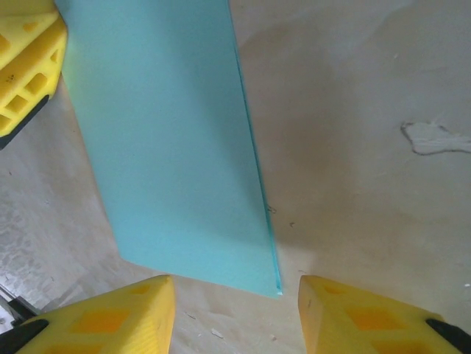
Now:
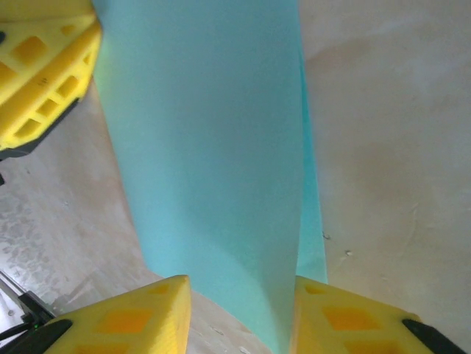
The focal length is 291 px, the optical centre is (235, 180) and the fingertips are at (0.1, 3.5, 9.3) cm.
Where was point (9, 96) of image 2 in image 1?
out of view
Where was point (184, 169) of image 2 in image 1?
[148, 158]
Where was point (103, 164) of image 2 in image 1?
[77, 159]
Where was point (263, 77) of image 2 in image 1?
[207, 66]
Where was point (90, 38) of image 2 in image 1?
[55, 36]
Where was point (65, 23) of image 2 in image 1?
[27, 21]
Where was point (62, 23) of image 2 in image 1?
[24, 20]
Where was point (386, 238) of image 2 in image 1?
[322, 207]
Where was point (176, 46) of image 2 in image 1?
[133, 42]
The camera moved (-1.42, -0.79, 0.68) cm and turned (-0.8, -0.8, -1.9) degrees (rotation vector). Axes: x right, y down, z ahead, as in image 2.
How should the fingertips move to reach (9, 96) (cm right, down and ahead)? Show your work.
In image 1: out of view, so can't triangulate
Estimated depth ≈ 9.7 cm
Right of the camera = (x - centre x) × depth / focal length = (9 - 235) × 9.7 / 291 = -7.5 cm
Down from the camera = (y - centre y) × depth / focal length = (96 - 180) × 9.7 / 291 = -2.8 cm
From the fingertips = (right, down, depth) - fingertips = (-7.5, -2.8, 9.7) - (0.1, 3.5, 9.3) = (-7.6, -6.3, 0.4) cm
Would closing now pinch that exact spot? no
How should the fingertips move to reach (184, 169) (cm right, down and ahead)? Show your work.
In image 1: (148, 158)
Lens distortion: small
With the camera's turn undone = (148, 158) rotated by (0.8, 0.8, 1.9) degrees = (153, 151)
Parallax in x = 153 - 184 = -31 px
Pixels from centre = 153 - 235 = -82 px
Depth = (focal length × move right - pixels from centre × move ahead) / parallax = (291 × (-1.42) - (-82) × 0.68) / (-31) = (-413.22 - (-55.76)) / (-31) = -357.46 / (-31) = 11.5 cm
Right of the camera = (x - centre x) × depth / focal length = (184 - 235) × 11.5 / 291 = -2.0 cm
Down from the camera = (y - centre y) × depth / focal length = (169 - 180) × 11.5 / 291 = -0.4 cm
From the fingertips = (right, down, depth) - fingertips = (-2.0, -0.4, 11.5) - (0.1, 3.5, 9.3) = (-2.1, -3.9, 2.2) cm
Would closing now pinch that exact spot? no
